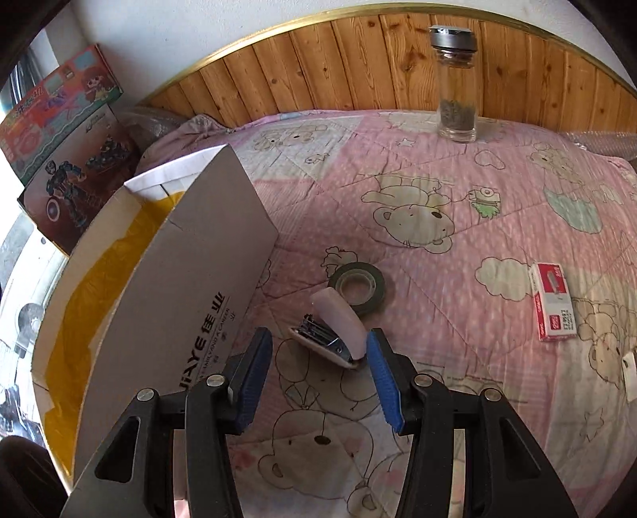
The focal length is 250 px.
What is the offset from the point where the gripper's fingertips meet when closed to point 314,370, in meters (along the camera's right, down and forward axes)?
(-0.004, 0.040, 0.047)

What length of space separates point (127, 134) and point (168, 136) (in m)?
0.234

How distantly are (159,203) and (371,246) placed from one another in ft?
0.892

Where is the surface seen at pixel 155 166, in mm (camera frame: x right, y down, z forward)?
(-484, -308, 564)

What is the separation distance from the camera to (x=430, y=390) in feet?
0.225

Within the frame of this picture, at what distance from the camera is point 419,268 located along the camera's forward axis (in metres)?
0.199

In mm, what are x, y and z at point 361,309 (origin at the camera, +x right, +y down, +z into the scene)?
(34, 31, 188)

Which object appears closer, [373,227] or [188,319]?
[188,319]

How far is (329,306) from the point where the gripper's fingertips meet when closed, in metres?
0.044

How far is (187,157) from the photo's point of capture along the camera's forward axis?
194 mm

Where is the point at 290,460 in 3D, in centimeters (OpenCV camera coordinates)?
(-2.1, 14.0, 13.8)

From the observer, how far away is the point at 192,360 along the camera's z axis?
6.08 inches

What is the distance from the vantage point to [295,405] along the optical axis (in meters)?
0.164

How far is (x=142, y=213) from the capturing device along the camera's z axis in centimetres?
29.1

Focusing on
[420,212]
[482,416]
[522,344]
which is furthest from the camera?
[420,212]

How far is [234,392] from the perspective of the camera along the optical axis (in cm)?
7.0

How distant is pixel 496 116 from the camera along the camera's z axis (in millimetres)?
314

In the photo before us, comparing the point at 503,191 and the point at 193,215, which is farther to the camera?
the point at 503,191

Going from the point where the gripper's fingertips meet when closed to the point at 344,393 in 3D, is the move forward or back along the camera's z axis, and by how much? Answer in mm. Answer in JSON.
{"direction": "forward", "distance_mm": 31}

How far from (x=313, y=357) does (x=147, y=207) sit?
306 millimetres

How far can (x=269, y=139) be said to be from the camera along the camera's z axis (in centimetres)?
44.3

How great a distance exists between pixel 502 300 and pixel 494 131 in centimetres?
33.1

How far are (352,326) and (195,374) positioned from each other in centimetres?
12.3

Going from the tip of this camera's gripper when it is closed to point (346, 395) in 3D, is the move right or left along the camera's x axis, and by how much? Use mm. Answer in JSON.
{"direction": "right", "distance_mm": 19}

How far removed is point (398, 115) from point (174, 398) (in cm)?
49.1

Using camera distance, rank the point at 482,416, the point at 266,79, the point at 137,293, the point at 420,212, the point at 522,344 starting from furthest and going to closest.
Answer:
the point at 266,79, the point at 420,212, the point at 522,344, the point at 137,293, the point at 482,416

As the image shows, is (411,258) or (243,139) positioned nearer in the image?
(411,258)
